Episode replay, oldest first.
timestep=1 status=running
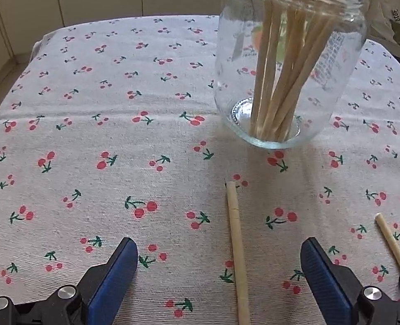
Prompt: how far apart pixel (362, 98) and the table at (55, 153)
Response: 27.8 cm

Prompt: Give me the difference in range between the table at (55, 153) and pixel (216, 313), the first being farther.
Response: 5.4 cm

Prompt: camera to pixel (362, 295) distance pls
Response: 6.3 cm

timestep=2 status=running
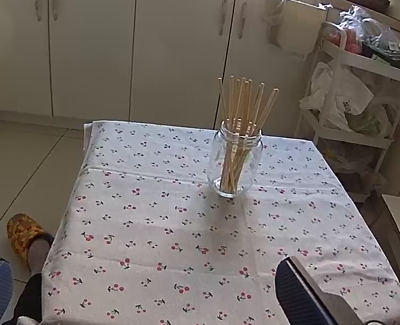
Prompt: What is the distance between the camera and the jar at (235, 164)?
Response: 53.0 cm

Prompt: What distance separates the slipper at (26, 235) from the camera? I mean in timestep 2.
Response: 82.0 cm

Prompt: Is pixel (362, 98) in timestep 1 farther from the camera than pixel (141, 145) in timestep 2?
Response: no

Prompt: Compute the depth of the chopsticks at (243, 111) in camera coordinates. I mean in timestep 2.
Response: 54.2 cm

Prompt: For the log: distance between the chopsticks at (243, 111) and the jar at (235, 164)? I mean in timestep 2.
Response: 9.0 cm

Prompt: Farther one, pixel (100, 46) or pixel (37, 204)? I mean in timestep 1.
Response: pixel (100, 46)

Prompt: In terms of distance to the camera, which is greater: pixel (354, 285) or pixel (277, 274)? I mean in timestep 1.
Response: pixel (277, 274)

